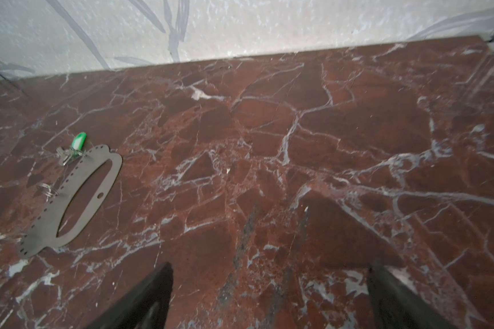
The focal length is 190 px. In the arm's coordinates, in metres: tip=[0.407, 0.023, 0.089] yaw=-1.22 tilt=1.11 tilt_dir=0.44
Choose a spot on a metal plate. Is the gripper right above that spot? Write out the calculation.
Metal plate: at (41, 237)
Where the gripper would land: (283, 288)
Error right in the picture ≈ -0.289 m
Error up in the picture ≈ 0.055 m
Picture right, in the arm's axes = (cos(yaw), sin(yaw)) = (cos(-1.22), sin(-1.22)) = (0.344, -0.939)
Picture up, in the arm's axes = (-sin(yaw), cos(yaw)) = (0.939, 0.344)
Move = error right × picture right + error up × picture up = -0.289 × (0.344, -0.939) + 0.055 × (0.939, 0.344) = (-0.048, 0.290) m
Goal = tip + move = (0.407, 0.023) + (-0.048, 0.290) = (0.359, 0.313) m
Length of the move = √((-0.048)² + 0.290²) = 0.294 m
Lined up (within 0.02 m)? 0.294 ≥ 0.02, so no
